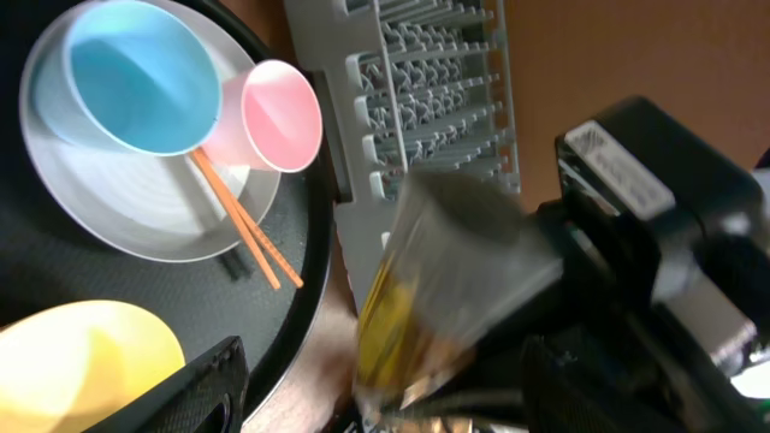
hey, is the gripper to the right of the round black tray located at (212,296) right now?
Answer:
yes
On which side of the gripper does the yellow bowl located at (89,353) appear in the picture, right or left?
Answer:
left
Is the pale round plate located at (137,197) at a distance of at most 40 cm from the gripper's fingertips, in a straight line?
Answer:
yes
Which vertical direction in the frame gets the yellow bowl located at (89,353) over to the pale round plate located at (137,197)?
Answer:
up
